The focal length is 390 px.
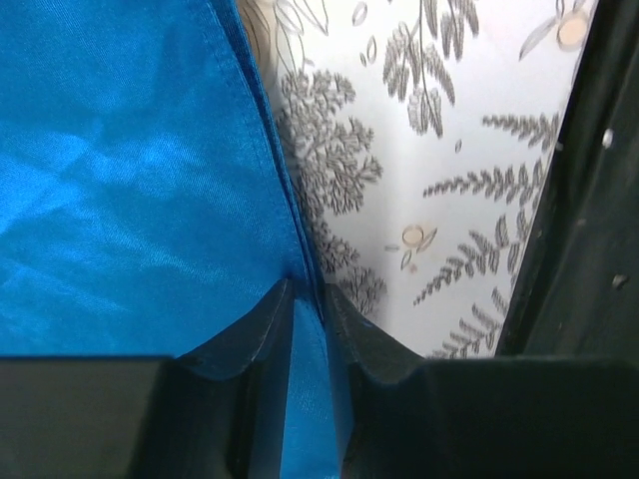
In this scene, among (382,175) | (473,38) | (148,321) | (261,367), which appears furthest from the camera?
(148,321)

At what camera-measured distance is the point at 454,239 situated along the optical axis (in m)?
0.136

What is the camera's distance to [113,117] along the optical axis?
13.2 cm

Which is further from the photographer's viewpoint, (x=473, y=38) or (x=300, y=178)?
(x=300, y=178)

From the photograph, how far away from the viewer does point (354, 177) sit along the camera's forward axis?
5.20 inches

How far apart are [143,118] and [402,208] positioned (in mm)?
93

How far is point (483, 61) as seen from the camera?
11.2 centimetres

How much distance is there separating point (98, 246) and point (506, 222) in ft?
0.508

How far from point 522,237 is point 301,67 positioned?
0.302ft

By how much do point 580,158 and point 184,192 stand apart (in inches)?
5.12

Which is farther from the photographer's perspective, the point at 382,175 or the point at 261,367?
the point at 382,175

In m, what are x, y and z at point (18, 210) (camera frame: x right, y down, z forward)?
(-0.118, -0.013, 0.156)

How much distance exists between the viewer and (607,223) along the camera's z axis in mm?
126

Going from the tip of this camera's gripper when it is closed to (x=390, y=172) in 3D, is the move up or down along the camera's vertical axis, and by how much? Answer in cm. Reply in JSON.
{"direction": "up", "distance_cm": 4.1}

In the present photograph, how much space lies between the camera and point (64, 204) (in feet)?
0.498

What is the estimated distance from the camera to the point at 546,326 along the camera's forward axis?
0.145 m

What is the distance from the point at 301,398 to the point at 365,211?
0.087m

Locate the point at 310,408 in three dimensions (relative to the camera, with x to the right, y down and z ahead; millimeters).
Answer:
(-1, 71, 168)

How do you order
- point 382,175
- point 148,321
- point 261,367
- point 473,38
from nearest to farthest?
point 261,367 → point 473,38 → point 382,175 → point 148,321

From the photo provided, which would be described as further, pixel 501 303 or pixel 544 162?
pixel 501 303

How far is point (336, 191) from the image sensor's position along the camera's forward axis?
0.135 metres

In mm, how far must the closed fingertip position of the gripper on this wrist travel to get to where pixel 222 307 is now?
37

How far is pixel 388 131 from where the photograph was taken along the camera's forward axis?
0.124 metres

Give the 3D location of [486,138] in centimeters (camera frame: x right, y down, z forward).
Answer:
(5.4, -3.2, 12.0)

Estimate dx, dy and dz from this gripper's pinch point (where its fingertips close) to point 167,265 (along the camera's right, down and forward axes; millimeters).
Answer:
(-56, -9, 6)

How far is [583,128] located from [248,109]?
102 millimetres

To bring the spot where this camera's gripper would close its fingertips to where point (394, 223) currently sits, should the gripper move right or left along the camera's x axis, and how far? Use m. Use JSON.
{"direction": "right", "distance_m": 0.030}
